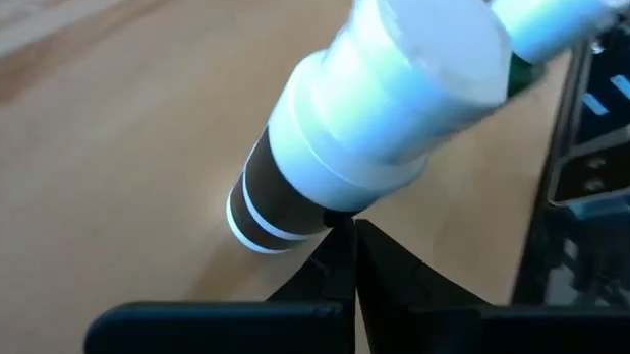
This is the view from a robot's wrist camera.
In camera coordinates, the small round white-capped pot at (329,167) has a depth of 7 cm.
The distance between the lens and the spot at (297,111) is 7 cm.
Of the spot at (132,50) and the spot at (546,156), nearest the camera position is the spot at (132,50).
